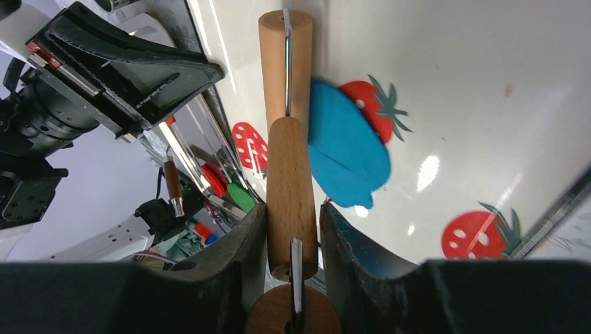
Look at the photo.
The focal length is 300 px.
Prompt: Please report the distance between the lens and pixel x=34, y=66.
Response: 21.4 cm.

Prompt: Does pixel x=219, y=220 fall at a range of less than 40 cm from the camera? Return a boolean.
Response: False

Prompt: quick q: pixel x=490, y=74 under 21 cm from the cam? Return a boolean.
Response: True

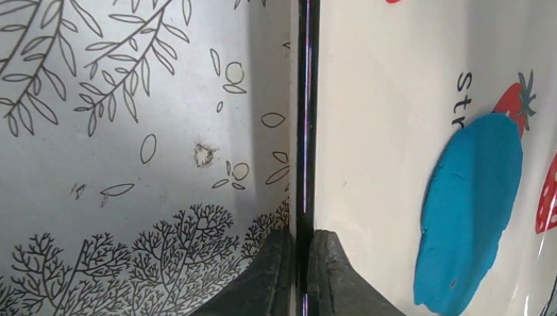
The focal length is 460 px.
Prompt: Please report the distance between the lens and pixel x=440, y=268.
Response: 22.6 cm.

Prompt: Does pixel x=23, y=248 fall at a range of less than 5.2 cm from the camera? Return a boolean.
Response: False

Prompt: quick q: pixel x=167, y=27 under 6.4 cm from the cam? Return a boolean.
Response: False

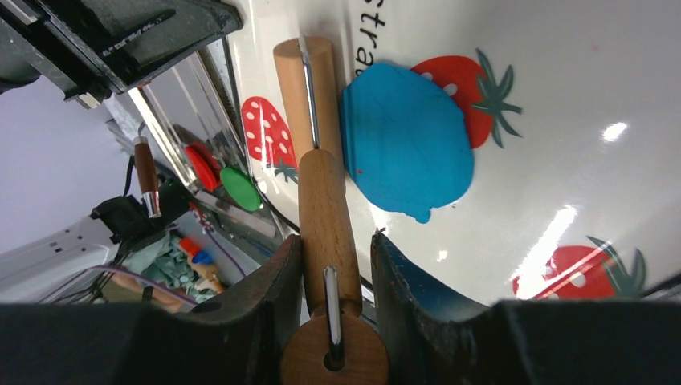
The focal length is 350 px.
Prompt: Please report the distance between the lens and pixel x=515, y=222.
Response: 17.7 cm.

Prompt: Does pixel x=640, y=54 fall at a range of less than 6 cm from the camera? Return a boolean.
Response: False

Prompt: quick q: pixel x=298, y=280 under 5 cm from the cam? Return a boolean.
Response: False

